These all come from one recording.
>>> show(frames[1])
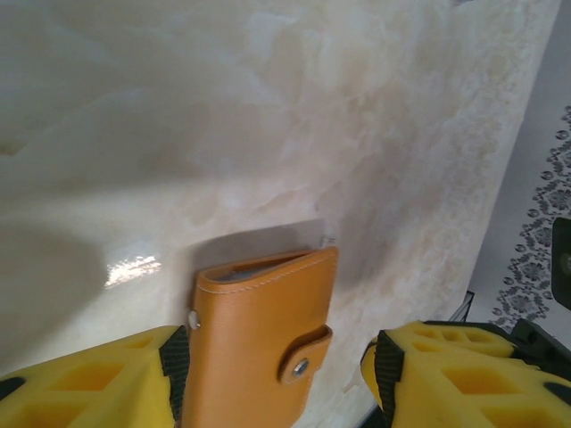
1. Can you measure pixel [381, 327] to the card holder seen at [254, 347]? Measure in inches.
about 7.6 inches
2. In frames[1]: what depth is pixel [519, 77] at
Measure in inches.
about 15.3 inches
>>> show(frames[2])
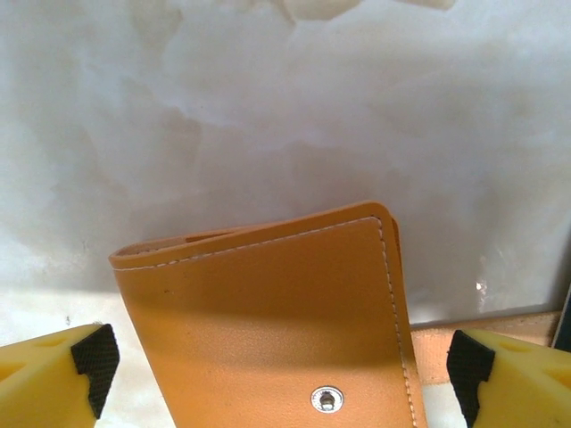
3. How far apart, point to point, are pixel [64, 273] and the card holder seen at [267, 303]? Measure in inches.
about 2.7 inches
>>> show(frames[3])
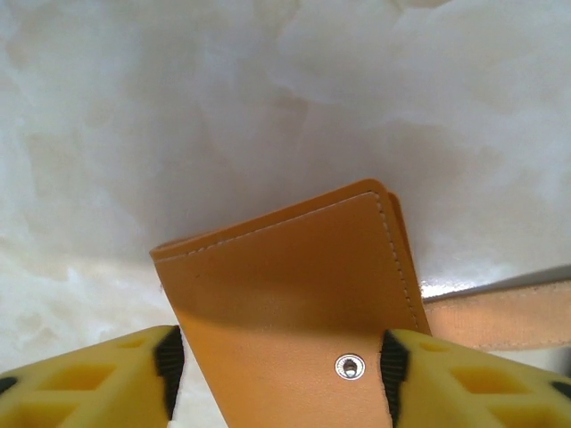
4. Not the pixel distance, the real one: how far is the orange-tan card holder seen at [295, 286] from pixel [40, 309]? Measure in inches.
about 4.2 inches
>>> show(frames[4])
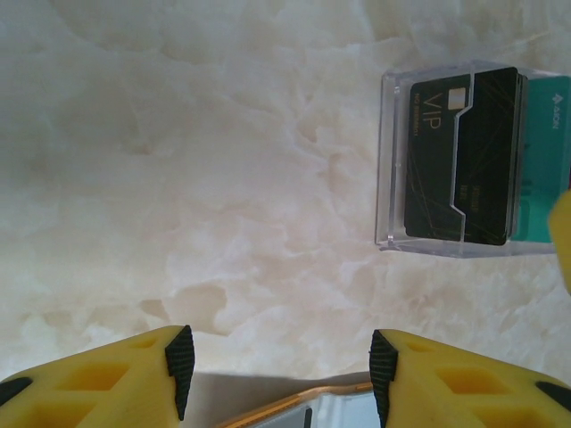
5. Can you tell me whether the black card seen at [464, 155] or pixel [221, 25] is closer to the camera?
pixel [221, 25]
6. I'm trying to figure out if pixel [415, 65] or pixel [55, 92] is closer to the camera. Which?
pixel [55, 92]
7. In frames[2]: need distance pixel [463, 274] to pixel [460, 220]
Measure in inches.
about 0.7 inches
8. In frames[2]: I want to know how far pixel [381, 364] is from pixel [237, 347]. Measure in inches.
about 1.5 inches
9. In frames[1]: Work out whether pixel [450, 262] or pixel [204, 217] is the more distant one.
pixel [450, 262]
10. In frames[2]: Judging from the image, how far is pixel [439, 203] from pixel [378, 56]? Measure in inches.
about 1.6 inches
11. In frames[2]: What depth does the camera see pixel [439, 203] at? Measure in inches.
about 3.7 inches
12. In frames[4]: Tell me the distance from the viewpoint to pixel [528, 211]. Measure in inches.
about 7.6 inches
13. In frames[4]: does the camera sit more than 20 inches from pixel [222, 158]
no
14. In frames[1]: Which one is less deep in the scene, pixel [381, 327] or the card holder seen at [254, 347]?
the card holder seen at [254, 347]
